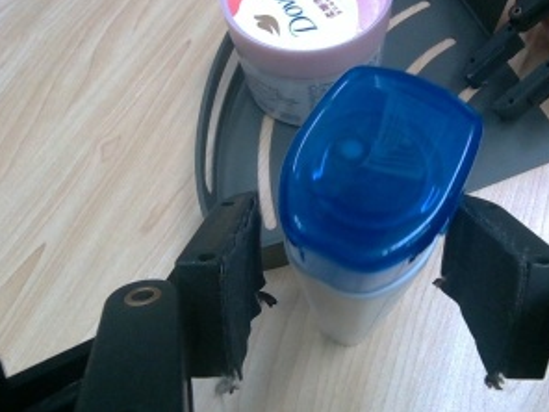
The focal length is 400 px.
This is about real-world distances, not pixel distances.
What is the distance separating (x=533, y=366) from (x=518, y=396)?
6.04 inches

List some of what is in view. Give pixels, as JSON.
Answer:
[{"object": "blue-capped bottle", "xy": [370, 192]}]

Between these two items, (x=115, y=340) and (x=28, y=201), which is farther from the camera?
(x=28, y=201)

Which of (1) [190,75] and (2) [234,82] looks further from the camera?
(1) [190,75]

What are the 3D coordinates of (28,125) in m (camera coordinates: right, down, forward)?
(-0.173, -0.057, 0.305)

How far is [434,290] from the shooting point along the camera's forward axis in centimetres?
21.7

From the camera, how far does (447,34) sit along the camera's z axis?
11.05 inches

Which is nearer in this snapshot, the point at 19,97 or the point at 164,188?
the point at 164,188

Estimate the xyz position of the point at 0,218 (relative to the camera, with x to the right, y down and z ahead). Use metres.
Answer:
(-0.175, 0.008, 0.278)

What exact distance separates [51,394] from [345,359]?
16.8cm

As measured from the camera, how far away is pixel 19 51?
0.34 metres

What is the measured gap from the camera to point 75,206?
0.895ft

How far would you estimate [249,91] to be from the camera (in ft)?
0.93

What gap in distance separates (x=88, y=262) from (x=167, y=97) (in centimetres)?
12.4

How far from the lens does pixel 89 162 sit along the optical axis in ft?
0.93

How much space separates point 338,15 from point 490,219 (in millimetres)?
162

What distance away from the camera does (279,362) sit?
0.709ft

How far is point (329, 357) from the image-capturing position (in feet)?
0.70
